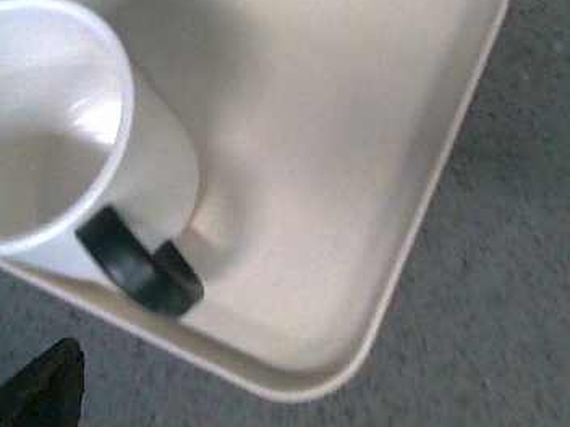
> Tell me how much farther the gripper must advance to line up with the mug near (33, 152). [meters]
0.163 meters
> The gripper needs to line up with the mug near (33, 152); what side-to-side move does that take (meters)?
0.116 meters to the left
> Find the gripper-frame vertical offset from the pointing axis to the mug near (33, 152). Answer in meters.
0.039 meters down
